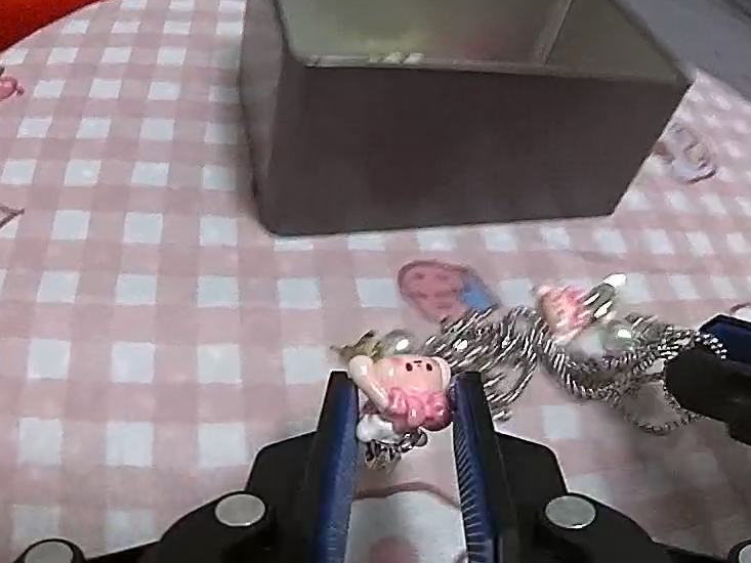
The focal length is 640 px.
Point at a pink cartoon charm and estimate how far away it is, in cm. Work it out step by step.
Location: (404, 390)
Edges: (399, 355), (399, 440)
Apparent size = 440 - 355 = 85 px
Actual size ≈ 1.7 cm
Distance = focal length × actual size / apparent size = 640 × 1.7 / 85 = 12.8 cm
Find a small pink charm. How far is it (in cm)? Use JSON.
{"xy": [564, 307], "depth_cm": 20.2}
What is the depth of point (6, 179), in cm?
18.3
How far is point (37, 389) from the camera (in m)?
0.142
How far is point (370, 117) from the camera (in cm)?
17.1
